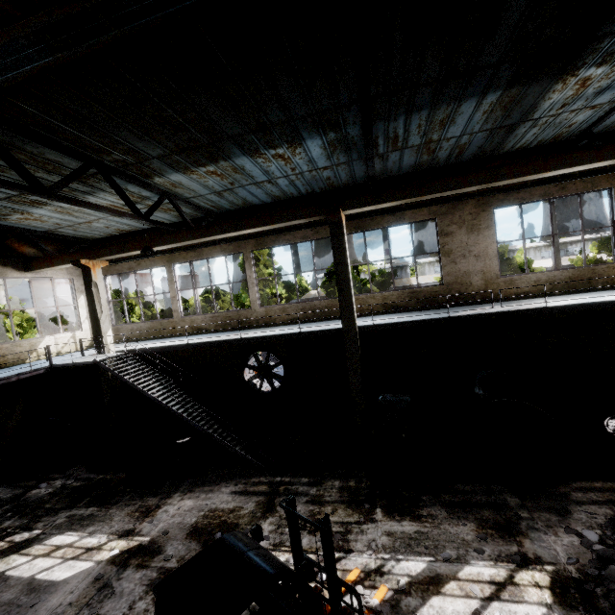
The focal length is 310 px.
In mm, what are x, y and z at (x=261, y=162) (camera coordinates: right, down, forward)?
(-1417, -4490, 9547)

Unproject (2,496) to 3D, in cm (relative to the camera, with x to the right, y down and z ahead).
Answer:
(-1026, 635, 1034)

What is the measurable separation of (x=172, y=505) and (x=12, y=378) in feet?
22.4

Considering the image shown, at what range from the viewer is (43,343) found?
13281 millimetres

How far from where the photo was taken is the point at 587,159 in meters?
8.17

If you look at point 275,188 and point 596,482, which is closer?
point 596,482

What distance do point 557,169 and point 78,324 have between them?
19.7 meters

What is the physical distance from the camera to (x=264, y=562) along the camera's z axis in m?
3.70

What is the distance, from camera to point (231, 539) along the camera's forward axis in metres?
4.10

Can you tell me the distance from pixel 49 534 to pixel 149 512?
2.51 metres

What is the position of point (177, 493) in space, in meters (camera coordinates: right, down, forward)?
(-3.89, 5.56, 9.19)

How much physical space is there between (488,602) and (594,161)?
10.3 meters

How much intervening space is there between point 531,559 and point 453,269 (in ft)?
29.2

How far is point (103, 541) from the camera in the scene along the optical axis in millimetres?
7625

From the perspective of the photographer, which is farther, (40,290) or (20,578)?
(40,290)

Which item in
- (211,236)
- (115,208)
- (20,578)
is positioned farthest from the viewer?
(115,208)

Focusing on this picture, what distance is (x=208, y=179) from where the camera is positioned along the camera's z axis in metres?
10.2

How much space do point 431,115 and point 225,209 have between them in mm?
8917

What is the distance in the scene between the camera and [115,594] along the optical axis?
613 cm

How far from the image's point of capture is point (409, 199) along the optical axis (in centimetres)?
932

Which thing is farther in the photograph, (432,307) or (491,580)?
(432,307)

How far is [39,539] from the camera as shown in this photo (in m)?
8.00

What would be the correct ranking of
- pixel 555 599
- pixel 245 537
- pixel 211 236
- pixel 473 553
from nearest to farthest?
pixel 245 537 → pixel 555 599 → pixel 473 553 → pixel 211 236
